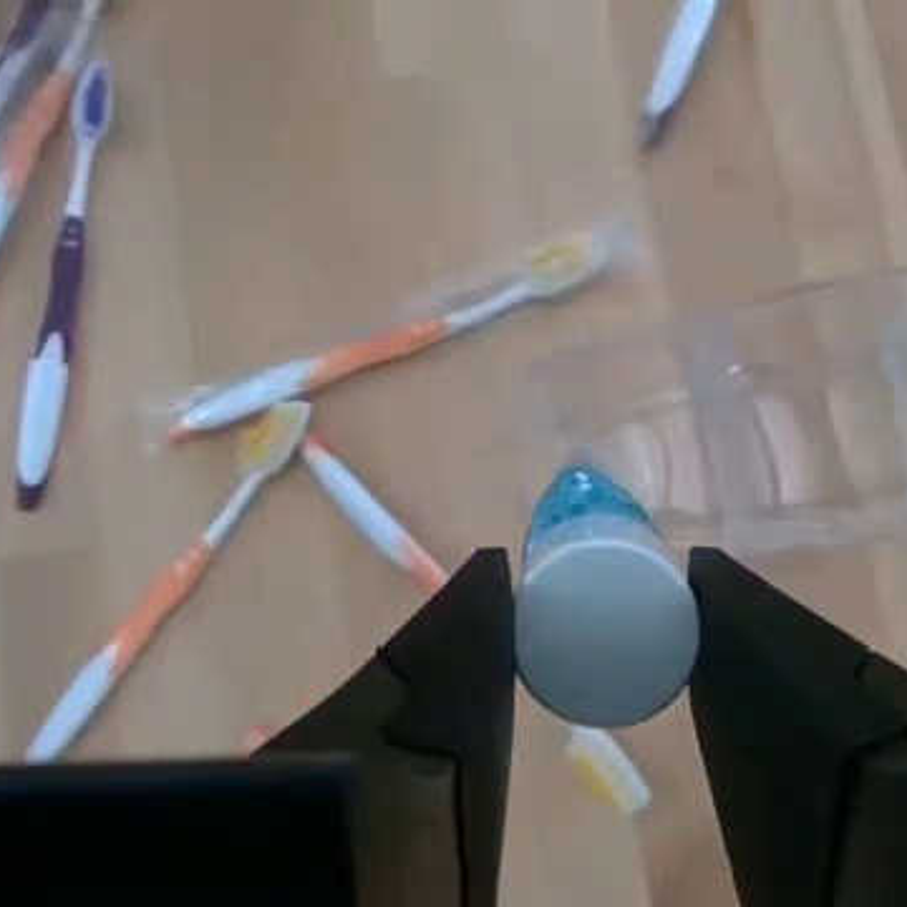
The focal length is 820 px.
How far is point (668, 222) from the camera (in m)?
0.305
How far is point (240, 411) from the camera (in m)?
0.312
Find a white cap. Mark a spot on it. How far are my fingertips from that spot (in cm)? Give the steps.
Where the fingertips would meet: pixel (607, 586), depth ~ 10.9 cm
White cap: pixel (608, 613), depth ~ 9.2 cm
Forward = object depth - fingertip depth = 9.2 - 10.9 = -1.7 cm
Right of the fingertips ~ -0.2 cm
Down from the fingertips ~ 0.0 cm
Straight-line distance = sqrt(forward**2 + right**2 + down**2) = sqrt((-1.7)**2 + (-0.2)**2 + 0.0**2) = 1.7 cm
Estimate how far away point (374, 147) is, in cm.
32.4
